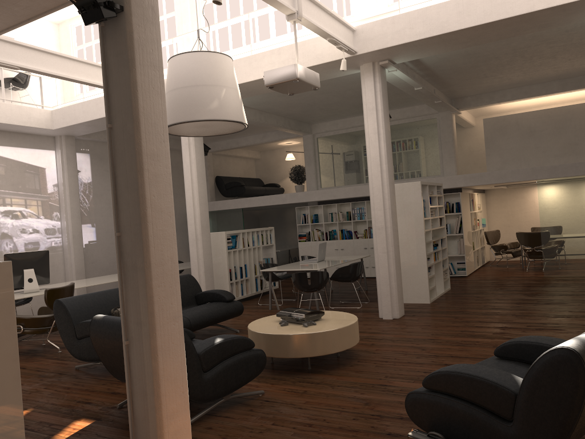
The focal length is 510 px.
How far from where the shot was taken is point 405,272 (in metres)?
11.4

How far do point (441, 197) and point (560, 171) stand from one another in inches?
128

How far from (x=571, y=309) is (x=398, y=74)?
5683 mm

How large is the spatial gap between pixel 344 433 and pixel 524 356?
182 cm

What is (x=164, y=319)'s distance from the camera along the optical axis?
174 inches

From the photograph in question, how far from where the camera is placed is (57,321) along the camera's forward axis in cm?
785

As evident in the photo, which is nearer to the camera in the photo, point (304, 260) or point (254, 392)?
point (254, 392)

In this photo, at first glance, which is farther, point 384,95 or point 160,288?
point 384,95

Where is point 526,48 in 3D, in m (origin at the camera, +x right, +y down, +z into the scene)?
(4.98, -3.64, 10.79)

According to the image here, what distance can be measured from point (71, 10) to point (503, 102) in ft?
41.2

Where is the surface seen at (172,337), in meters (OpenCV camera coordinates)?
(-1.06, 1.05, 4.49)

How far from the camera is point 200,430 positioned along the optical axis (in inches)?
204

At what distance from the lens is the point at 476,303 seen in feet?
35.4

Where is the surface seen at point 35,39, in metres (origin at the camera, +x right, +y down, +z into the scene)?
(-7.29, -5.11, 14.35)

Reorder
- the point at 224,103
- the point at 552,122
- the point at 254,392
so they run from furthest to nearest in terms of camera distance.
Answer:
the point at 552,122
the point at 224,103
the point at 254,392

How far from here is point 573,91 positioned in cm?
1390

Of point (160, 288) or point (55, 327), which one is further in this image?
point (55, 327)

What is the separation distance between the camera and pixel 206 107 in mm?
7574

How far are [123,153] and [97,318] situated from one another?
241 centimetres

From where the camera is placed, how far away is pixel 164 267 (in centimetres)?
446

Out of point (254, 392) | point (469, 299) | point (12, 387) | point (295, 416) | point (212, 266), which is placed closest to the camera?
point (12, 387)

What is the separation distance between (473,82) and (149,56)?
10960 mm

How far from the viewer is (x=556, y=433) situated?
10.8 feet
